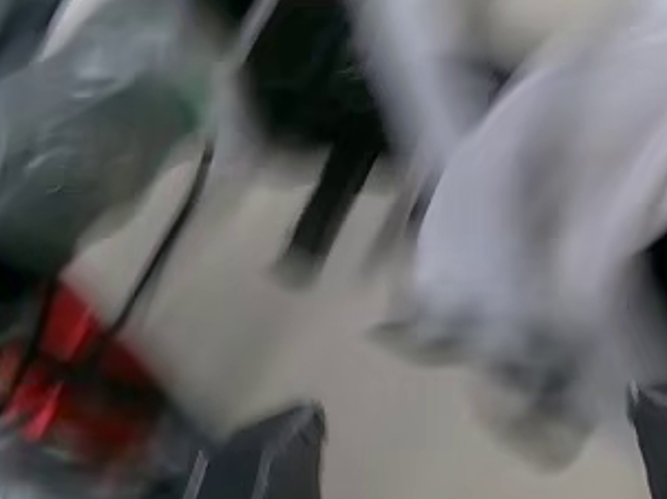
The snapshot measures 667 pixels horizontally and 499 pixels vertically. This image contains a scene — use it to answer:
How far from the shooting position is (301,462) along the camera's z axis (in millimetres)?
84

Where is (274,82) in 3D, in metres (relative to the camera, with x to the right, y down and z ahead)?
(-0.016, -0.048, 0.262)

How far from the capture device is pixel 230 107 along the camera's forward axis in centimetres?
27.1

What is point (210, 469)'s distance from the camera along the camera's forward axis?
7.7 centimetres

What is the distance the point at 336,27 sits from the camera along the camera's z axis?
25.6 cm

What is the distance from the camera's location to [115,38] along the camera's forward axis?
0.936 ft

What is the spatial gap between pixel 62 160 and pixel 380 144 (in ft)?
0.362

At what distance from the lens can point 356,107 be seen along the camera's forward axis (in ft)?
0.850

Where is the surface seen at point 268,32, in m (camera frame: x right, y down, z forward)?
(-0.018, -0.062, 0.259)

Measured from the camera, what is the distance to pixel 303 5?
257mm

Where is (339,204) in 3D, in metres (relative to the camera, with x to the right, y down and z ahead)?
(0.002, -0.013, 0.273)

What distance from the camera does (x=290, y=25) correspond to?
0.848 feet

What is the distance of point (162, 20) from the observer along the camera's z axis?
268mm
